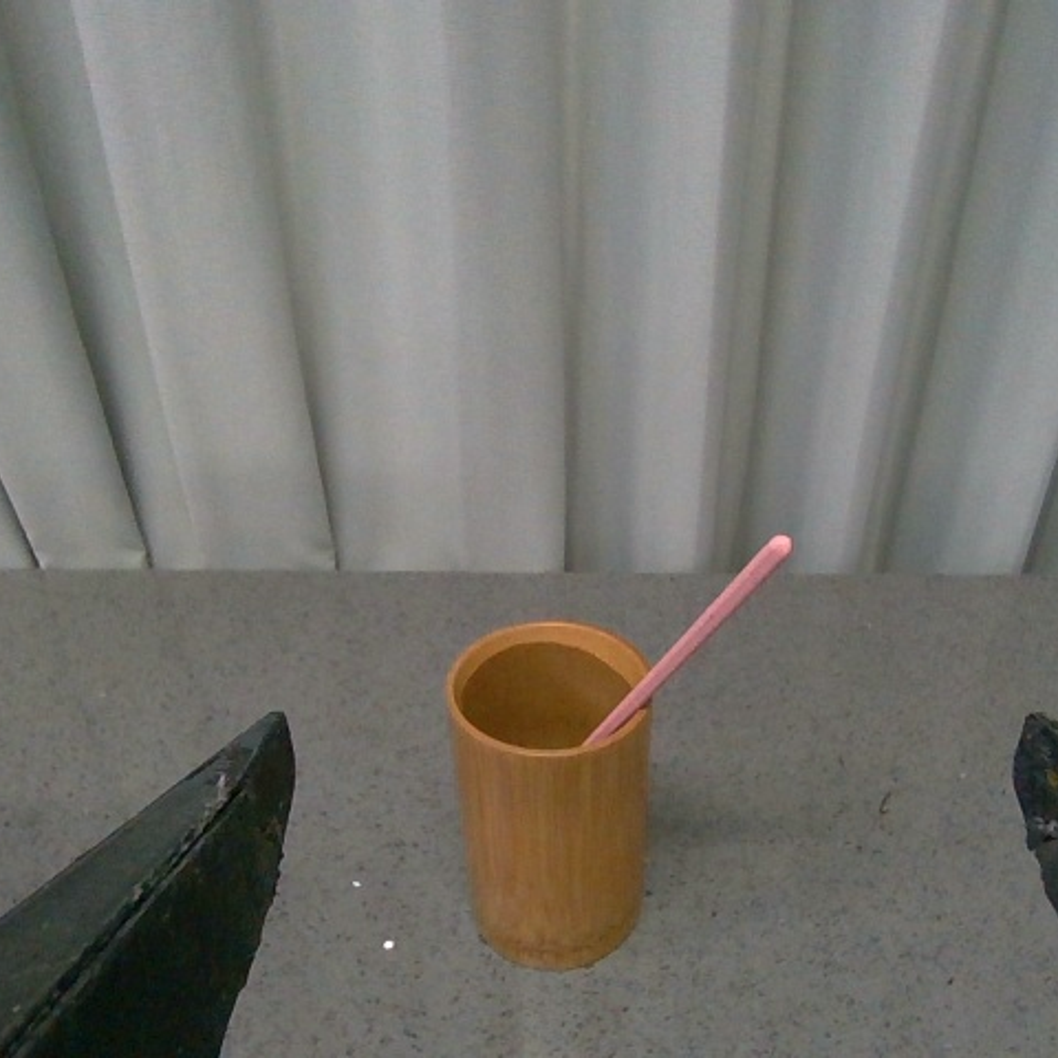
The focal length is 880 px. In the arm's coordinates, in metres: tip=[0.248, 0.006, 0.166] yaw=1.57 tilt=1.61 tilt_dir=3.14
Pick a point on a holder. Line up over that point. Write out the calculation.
Holder: at (549, 821)
Where the gripper would land: below the picture
Offset right in the picture ≈ -0.019 m
Offset up in the picture ≈ 0.164 m
Picture right, in the arm's axes = (cos(yaw), sin(yaw)) = (cos(1.57), sin(1.57)) = (0.001, 1.000)
Picture up, in the arm's axes = (-sin(yaw), cos(yaw)) = (-1.000, 0.001)
Move = offset right × picture right + offset up × picture up = -0.019 × (0.001, 1.000) + 0.164 × (-1.000, 0.001) = (-0.164, -0.019) m
New position = tip + move = (0.248, 0.006) + (-0.164, -0.019) = (0.084, -0.013) m
Length of the move = √((-0.164)² + (-0.019)²) = 0.165 m
Lined up before moving (within 0.02 m)? 0.165 ≥ 0.02, so no
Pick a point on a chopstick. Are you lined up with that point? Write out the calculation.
Chopstick: at (697, 640)
Where the gripper would land: below the picture
Offset right in the picture ≈ 0.034 m
Offset up in the picture ≈ 0.172 m
Picture right, in the arm's axes = (cos(yaw), sin(yaw)) = (cos(1.57), sin(1.57)) = (0.001, 1.000)
Picture up, in the arm's axes = (-sin(yaw), cos(yaw)) = (-1.000, 0.001)
Move = offset right × picture right + offset up × picture up = 0.034 × (0.001, 1.000) + 0.172 × (-1.000, 0.001) = (-0.172, 0.034) m
New position = tip + move = (0.248, 0.006) + (-0.172, 0.034) = (0.076, 0.040) m
Length of the move = √((-0.172)² + 0.034²) = 0.175 m
Lined up (within 0.02 m)? 0.175 ≥ 0.02, so no
